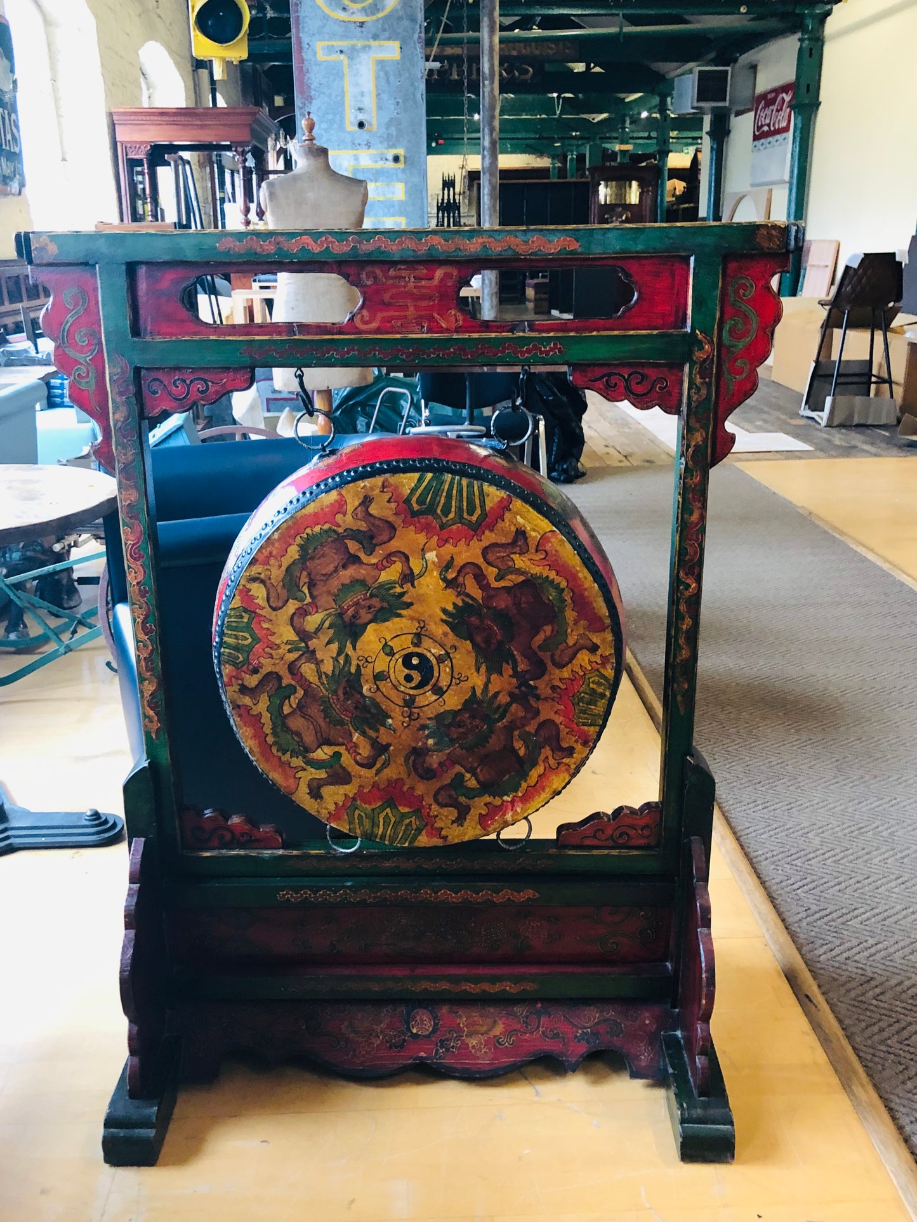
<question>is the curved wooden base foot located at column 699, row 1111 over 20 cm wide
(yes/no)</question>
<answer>no</answer>
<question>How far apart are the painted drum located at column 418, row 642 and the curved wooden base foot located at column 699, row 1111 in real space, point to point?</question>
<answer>87.3 cm</answer>
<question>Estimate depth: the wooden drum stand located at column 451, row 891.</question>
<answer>278.0 cm</answer>
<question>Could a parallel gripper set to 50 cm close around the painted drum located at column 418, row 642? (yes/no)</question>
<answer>no</answer>
